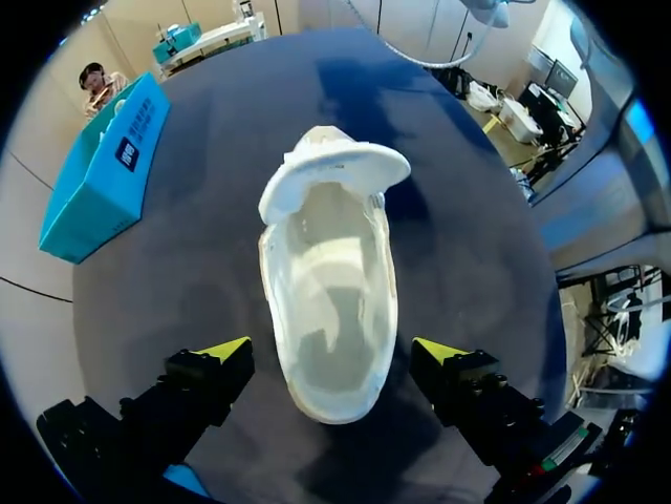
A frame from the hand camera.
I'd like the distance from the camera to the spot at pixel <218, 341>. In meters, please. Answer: 0.219m.
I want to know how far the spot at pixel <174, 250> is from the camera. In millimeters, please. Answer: 249mm.
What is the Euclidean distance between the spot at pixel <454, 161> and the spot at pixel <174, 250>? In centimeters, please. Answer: 42.8cm.
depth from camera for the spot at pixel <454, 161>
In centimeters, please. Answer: 27.9cm.
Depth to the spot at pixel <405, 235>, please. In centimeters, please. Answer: 24.8cm.
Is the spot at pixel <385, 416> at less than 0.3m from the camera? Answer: Yes.
